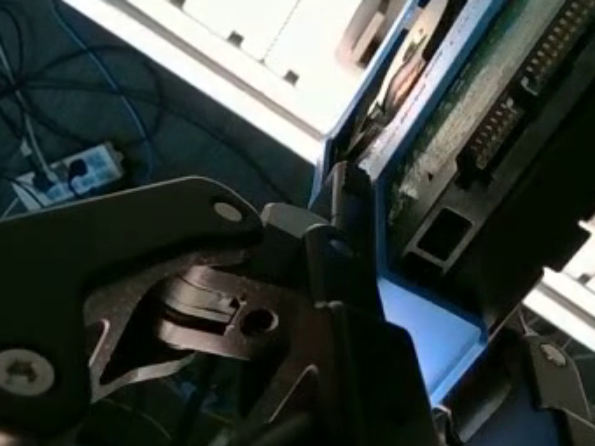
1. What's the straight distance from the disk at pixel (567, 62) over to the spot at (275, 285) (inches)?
Looks like 2.4 inches.
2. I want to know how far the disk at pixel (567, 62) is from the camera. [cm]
Depth: 11.4 centimeters.
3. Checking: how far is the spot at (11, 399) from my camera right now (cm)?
6.7 centimeters, roughly.
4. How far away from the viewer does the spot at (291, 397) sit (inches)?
3.7 inches from the camera.
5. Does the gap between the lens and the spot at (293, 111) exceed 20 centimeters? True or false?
true
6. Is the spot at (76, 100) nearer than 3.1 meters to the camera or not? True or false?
true
